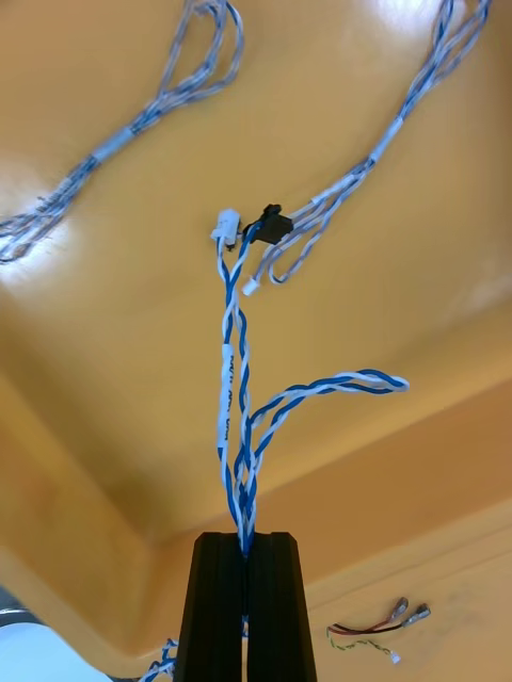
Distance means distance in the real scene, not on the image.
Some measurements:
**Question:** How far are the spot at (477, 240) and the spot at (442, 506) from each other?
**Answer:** About 12.8 cm, straight-line.

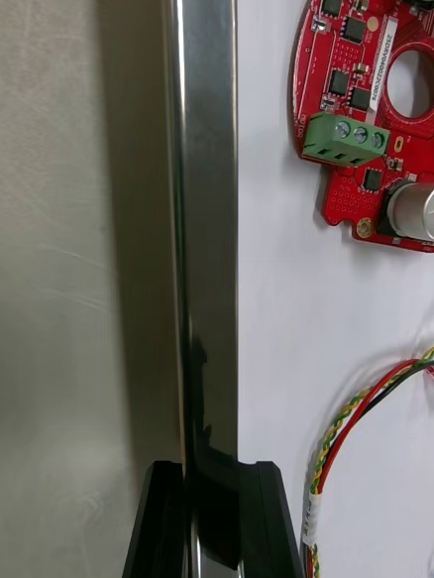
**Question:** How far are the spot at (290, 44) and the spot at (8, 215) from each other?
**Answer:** About 8.3 cm, straight-line.

